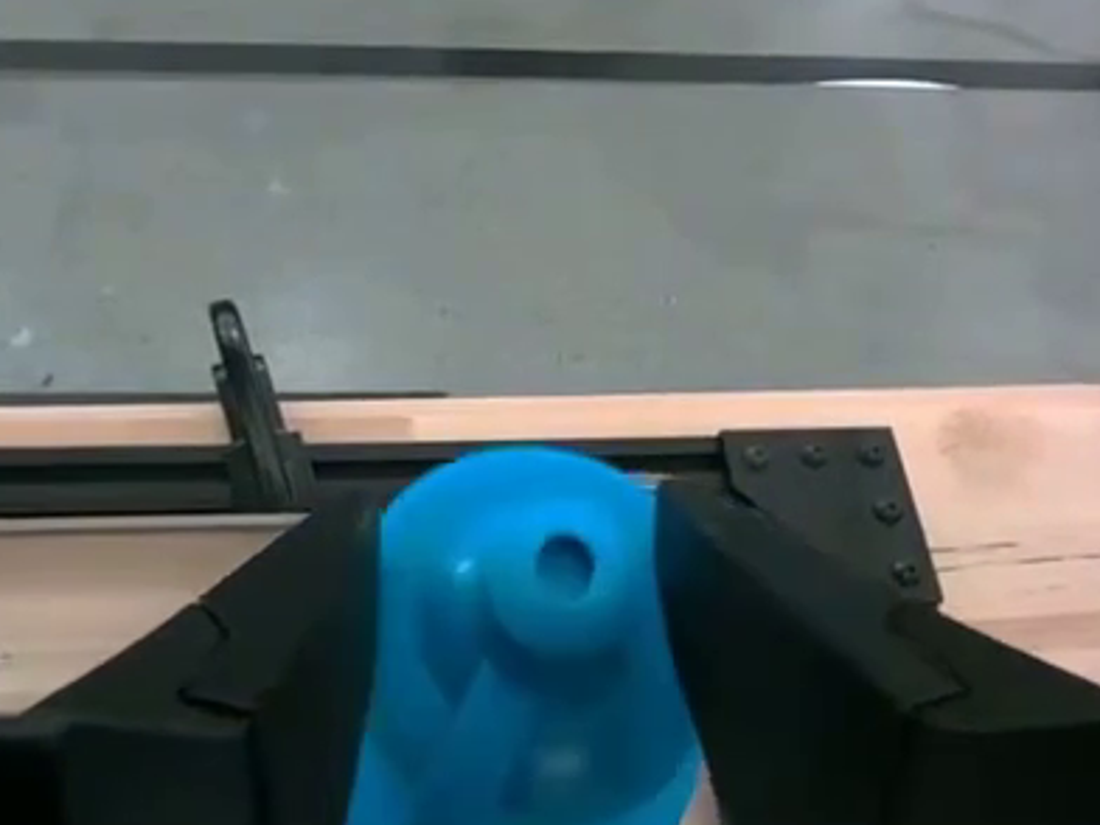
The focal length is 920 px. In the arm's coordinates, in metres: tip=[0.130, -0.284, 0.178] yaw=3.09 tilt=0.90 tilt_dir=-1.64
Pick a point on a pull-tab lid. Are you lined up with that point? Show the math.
Pull-tab lid: pixel (526, 778)
Spot straight below the gripper: (537, 532)
Gap right in the picture ≈ -0.002 m
Gap up in the picture ≈ -0.027 m
Picture right, in the arm's axes = (cos(yaw), sin(yaw)) = (cos(3.09), sin(3.09)) = (-0.999, 0.052)
Picture up, in the arm's axes = (-sin(yaw), cos(yaw)) = (-0.052, -0.999)
Move = gap right × picture right + gap up × picture up = -0.002 × (-0.999, 0.052) + (-0.027) × (-0.052, -0.999) = (0.003, 0.027) m
New position = tip + move = (0.130, -0.284) + (0.003, 0.027) = (0.133, -0.257) m
Distance to move = √(0.003² + 0.027²) = 0.027 m
Lined up (within 0.02 m)? 0.027 ≥ 0.02, so no
